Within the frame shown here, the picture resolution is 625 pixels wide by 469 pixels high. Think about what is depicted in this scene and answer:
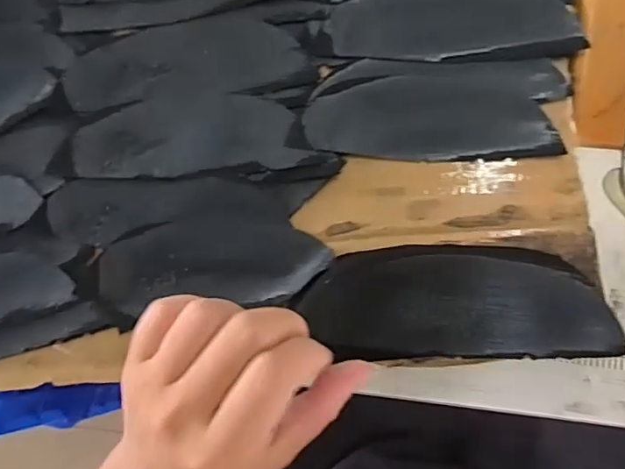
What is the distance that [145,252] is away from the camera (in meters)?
0.312

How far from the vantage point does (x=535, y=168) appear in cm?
30.4

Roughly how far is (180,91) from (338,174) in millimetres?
102

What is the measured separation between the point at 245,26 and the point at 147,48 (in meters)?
0.057

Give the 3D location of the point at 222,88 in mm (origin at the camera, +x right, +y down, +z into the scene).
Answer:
(-50, -81, 324)

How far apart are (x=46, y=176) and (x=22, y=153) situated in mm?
19

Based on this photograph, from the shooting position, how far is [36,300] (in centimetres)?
30.9

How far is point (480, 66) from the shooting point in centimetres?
31.5

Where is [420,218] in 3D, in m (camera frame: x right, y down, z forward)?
(0.059, -0.008, 0.304)

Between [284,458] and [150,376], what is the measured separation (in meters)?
0.068

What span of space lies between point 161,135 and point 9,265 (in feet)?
0.359

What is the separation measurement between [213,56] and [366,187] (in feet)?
0.379

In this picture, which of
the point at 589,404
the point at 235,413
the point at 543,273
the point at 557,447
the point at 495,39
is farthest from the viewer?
the point at 557,447

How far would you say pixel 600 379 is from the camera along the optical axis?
0.285 meters

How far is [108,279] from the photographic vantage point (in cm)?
31.0

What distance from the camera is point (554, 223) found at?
0.296 meters

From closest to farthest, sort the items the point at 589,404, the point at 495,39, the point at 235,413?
the point at 235,413, the point at 589,404, the point at 495,39

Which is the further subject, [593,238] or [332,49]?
[332,49]

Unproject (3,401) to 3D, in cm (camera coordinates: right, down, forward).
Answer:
(-30.0, 16.4, 55.0)

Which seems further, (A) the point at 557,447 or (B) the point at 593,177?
(A) the point at 557,447

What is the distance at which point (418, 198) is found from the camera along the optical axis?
0.305 m

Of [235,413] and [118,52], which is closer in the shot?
[235,413]

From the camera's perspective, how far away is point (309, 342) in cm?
21.8
